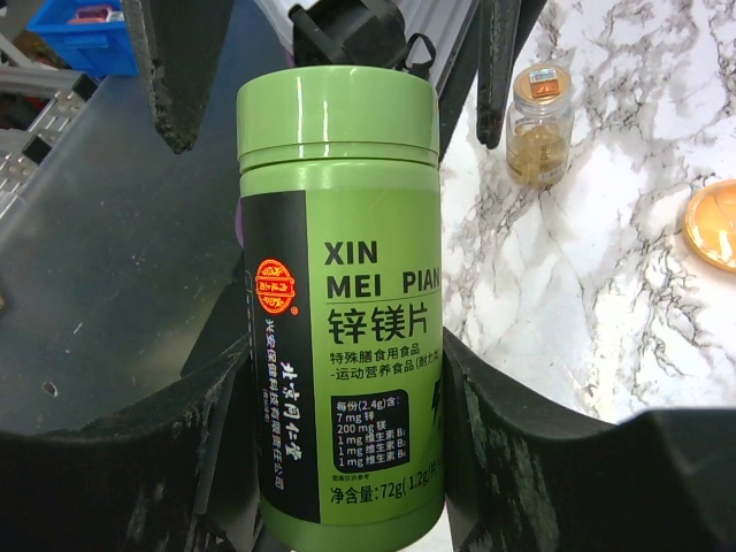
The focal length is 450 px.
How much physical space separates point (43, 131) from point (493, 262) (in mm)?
657

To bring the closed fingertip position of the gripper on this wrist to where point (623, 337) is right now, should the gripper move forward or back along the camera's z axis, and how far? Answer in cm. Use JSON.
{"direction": "forward", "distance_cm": 17.3}

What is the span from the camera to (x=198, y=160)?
1.723ft

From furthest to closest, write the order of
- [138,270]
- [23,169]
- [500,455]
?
[23,169] → [138,270] → [500,455]

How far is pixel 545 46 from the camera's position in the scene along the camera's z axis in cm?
46.4

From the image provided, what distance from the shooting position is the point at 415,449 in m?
0.10

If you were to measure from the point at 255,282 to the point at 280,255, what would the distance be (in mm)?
10

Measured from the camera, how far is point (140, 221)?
1.660ft

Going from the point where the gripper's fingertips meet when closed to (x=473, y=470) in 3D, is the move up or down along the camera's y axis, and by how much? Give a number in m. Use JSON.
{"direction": "down", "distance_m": 0.019}

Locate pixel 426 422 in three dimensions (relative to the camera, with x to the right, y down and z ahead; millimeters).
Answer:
(13, 33, 104)

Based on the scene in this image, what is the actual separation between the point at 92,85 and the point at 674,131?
2.404 ft

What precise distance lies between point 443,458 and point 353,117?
0.09 metres

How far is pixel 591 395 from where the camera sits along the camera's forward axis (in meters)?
0.31

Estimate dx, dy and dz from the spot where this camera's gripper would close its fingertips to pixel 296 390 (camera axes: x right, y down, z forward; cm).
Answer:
(-1.0, 0.4, -5.5)

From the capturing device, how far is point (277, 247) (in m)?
0.09

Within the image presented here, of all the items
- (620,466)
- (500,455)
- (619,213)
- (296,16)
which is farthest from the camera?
(619,213)

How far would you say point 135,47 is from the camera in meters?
0.11

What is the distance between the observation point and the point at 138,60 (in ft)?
0.36

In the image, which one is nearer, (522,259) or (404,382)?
(404,382)

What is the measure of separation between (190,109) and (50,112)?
27.55 inches

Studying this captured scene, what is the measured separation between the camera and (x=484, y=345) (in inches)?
13.63

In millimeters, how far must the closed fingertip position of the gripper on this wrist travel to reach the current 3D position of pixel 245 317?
285

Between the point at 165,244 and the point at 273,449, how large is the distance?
0.43m

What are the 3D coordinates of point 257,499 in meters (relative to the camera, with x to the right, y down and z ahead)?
(-0.030, 0.059, 0.119)

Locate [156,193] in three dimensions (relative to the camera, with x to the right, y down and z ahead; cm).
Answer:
(-24.8, -9.8, 51.9)

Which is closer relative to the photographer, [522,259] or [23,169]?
[522,259]

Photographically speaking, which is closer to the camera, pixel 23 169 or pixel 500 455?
pixel 500 455
